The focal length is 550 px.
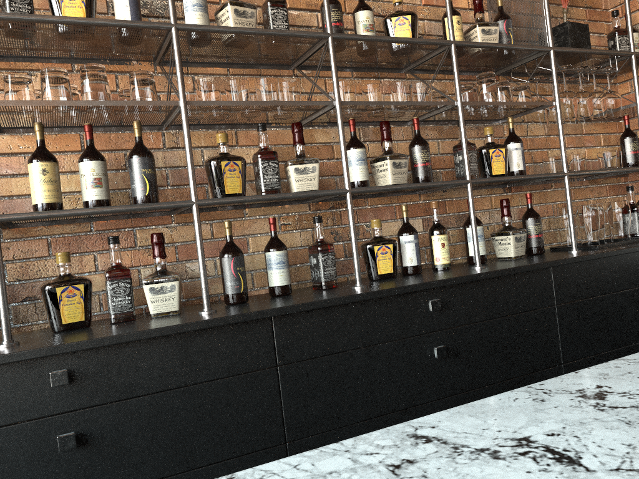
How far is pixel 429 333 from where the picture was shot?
200 cm

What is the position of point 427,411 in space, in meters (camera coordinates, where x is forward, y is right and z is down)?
(1.97, 0.39, 0.61)

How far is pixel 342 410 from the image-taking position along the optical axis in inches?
71.9

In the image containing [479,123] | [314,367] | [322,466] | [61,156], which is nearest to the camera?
[322,466]

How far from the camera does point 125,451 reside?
154 cm

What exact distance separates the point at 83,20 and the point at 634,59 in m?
2.52

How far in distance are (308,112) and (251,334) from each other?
926 millimetres

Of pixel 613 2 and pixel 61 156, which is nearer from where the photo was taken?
pixel 61 156

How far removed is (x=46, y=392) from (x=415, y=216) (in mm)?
1695

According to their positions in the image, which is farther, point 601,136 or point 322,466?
point 601,136

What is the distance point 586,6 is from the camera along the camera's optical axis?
3145 mm

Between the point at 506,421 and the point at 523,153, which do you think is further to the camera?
the point at 523,153

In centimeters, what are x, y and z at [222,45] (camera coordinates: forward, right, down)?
(200, -35, -70)

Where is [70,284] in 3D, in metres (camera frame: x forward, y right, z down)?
(1.71, -0.77, 0.14)

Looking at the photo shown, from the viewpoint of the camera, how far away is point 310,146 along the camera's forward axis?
92.7 inches

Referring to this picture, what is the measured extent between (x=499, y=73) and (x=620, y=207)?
89cm

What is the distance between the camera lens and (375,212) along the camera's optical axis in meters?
2.48

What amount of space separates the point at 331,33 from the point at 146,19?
2.32 ft

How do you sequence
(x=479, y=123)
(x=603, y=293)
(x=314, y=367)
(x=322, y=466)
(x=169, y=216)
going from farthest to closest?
(x=479, y=123) > (x=603, y=293) > (x=169, y=216) > (x=314, y=367) > (x=322, y=466)

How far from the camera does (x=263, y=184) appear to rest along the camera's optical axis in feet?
6.59

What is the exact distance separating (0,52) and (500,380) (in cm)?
212

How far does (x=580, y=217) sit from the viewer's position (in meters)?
2.63

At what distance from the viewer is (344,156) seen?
2.01m
